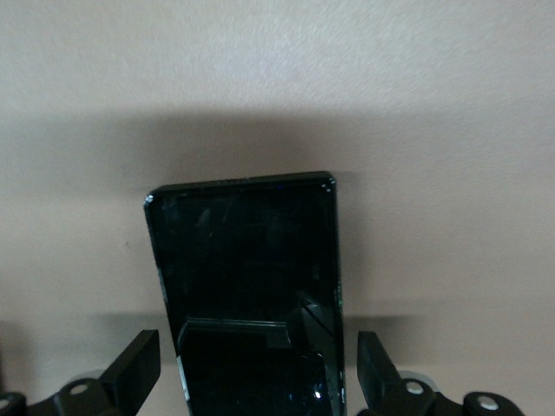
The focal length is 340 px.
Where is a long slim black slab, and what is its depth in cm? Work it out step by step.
Location: (247, 277)
Endpoints: (165, 303), (341, 293)
Size in pixels = √((341 - 165)² + (303 - 293)²) = 176 px
Actual size ≈ 6.9 cm
Depth = focal length × actual size / size in pixels = 340 × 6.9 / 176 = 13.3 cm
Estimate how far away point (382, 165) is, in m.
0.12
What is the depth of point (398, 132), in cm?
12.1
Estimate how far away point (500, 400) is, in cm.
9.3
